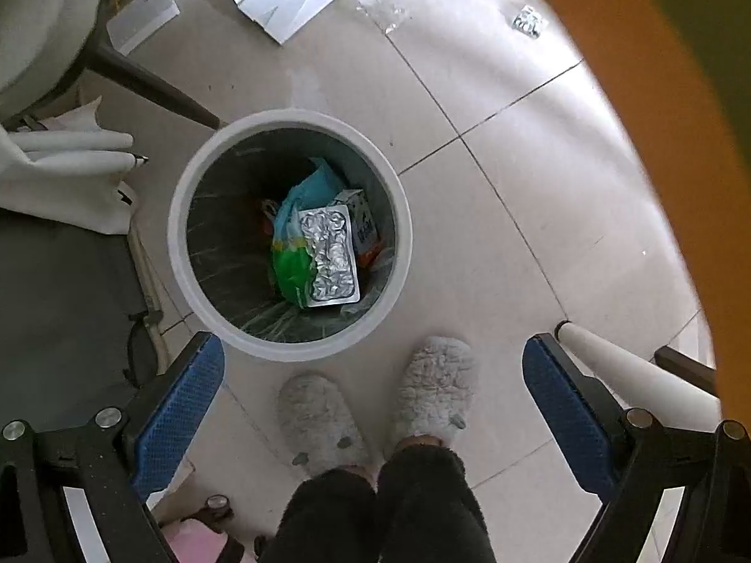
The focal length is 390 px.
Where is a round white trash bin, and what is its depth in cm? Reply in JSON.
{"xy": [256, 158], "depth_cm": 41.7}
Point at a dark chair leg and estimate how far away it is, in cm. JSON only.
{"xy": [107, 60], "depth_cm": 27.8}
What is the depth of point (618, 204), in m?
0.60
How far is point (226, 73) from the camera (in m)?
0.62
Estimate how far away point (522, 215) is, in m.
0.61
